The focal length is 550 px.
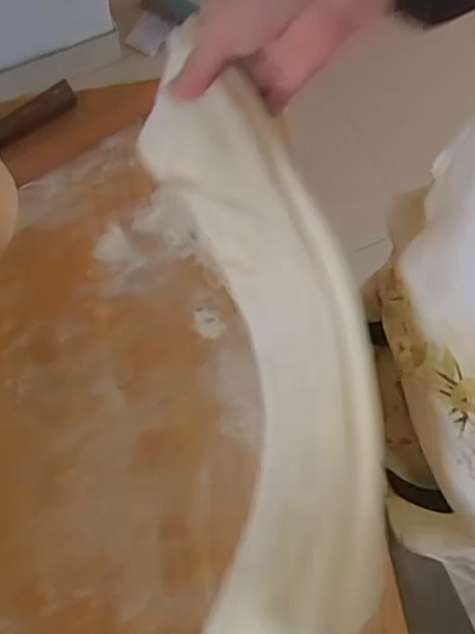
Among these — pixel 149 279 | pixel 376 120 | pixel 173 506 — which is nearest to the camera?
pixel 376 120

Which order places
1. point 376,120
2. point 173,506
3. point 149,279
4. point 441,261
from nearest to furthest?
1. point 441,261
2. point 376,120
3. point 173,506
4. point 149,279

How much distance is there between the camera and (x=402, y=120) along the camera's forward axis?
0.487m

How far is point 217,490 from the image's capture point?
1.794 ft

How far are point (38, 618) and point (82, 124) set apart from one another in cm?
51.6

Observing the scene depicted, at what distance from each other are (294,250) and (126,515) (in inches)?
12.52

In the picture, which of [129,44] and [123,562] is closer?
[123,562]

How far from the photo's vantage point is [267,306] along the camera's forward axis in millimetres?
386

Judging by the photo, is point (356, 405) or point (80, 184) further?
point (80, 184)

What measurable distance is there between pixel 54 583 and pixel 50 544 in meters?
0.035

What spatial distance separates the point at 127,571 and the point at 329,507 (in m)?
0.256

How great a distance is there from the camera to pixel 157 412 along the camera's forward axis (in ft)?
1.844

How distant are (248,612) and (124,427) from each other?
28.7 cm

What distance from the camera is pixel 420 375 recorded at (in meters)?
0.365

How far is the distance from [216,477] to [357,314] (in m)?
0.257

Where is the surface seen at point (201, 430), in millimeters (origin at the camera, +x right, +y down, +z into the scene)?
(-41, 117, 563)

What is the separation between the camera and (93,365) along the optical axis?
566 mm

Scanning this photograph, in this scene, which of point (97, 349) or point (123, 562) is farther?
point (97, 349)

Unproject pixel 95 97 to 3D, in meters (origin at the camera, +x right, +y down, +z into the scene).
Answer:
(-0.167, -0.254, 0.621)

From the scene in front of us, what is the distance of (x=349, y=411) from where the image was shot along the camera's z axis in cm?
37.4

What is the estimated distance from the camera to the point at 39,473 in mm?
536

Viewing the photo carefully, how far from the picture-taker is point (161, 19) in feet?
4.551

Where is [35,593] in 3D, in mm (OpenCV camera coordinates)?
(-194, 263, 500)
